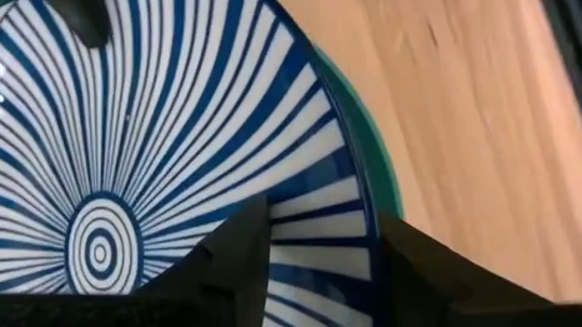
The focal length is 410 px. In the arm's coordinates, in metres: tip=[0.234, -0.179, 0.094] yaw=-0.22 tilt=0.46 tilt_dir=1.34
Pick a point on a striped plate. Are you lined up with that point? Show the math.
Striped plate: pixel (104, 165)
Where the gripper would land: (294, 215)
Offset right in the picture ≈ -0.064 m
Offset up in the picture ≈ 0.015 m
Picture right, in the arm's axes = (cos(yaw), sin(yaw)) = (cos(-0.22), sin(-0.22)) = (0.976, -0.218)
Picture up, in the arm's axes = (-sin(yaw), cos(yaw)) = (0.218, 0.976)
Move = offset right · picture right + offset up · picture up = -0.064 · (0.976, -0.218) + 0.015 · (0.218, 0.976) = (-0.059, 0.029) m
Target = tip + move = (0.234, -0.179) + (-0.059, 0.029) = (0.175, -0.150) m
Length of the move = √((-0.059)² + 0.029²) = 0.066 m
Lined up (within 0.02 m)? 0.066 ≥ 0.02, so no
